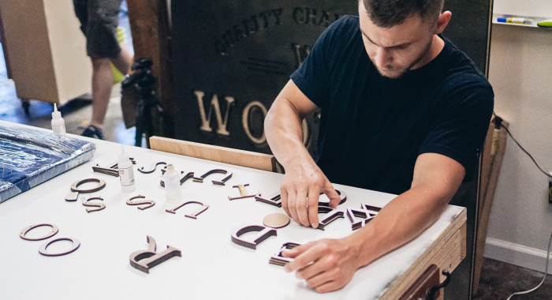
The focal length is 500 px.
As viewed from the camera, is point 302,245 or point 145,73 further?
point 145,73

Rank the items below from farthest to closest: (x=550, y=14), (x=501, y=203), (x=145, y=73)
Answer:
(x=145, y=73)
(x=501, y=203)
(x=550, y=14)

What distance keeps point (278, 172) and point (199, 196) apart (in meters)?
0.28

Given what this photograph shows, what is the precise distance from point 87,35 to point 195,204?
7.65ft

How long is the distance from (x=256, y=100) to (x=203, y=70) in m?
0.38

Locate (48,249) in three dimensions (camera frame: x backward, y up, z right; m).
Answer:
(-1.21, -0.24, -0.55)

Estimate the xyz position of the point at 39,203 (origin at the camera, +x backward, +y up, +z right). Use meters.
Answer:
(-1.45, -0.15, -0.68)

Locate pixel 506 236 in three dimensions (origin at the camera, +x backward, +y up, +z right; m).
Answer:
(-2.48, -0.43, 1.14)

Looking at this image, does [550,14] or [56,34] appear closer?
[550,14]

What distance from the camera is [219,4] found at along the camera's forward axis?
261 centimetres

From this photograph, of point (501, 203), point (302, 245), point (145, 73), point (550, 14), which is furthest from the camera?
point (145, 73)

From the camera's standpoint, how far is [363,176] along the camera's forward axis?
1.64 meters

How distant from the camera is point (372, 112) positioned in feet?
5.18

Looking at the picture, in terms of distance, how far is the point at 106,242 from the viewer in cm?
123

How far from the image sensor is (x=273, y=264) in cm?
111

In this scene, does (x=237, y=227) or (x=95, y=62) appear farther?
(x=95, y=62)

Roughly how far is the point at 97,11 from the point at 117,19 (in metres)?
0.16

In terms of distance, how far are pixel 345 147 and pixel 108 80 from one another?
222 centimetres

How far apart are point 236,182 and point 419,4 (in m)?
0.71

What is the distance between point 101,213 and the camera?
1371 millimetres

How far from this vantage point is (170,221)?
1.31 metres

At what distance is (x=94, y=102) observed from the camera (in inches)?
137

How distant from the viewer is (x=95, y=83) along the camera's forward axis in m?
3.40
